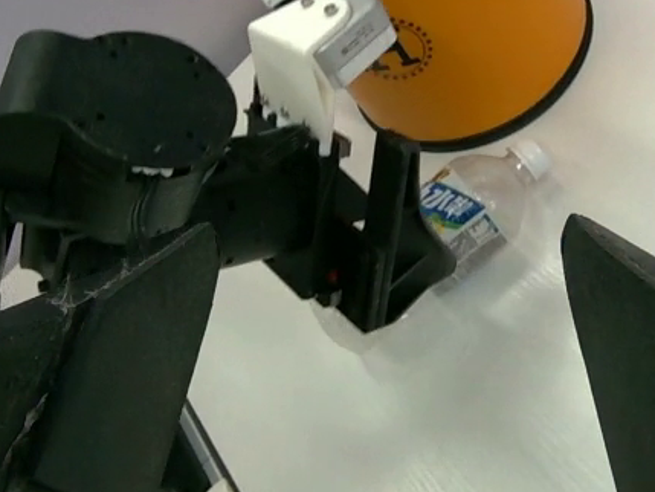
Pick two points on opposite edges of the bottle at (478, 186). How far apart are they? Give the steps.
Physical size ~ 7.2 cm
Opposite edges: (458, 158), (517, 238)
Size in the image = sqrt((517 - 458)**2 + (238 - 158)**2) = 99 px
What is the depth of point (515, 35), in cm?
42.4
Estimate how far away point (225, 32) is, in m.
0.702
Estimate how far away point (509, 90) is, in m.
0.458
